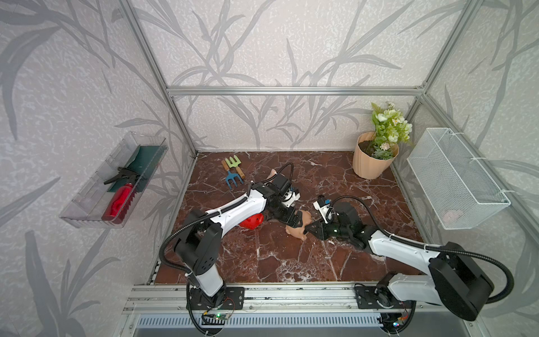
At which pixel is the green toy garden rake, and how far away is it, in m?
(235, 164), 1.159 m
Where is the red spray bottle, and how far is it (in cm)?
(120, 201), 59.5 cm
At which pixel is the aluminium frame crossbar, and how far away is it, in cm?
(173, 91), 94.9 cm
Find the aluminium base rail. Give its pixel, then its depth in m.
(329, 309), 0.736 m
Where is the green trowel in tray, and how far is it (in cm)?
(144, 160), 76.9 cm
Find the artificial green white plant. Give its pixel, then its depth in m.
(392, 129), 0.889 m
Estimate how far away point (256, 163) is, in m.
1.18
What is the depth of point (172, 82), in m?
0.95
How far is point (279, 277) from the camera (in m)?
0.80
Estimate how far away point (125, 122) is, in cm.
74.1
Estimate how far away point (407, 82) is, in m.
0.95
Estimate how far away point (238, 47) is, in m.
0.84
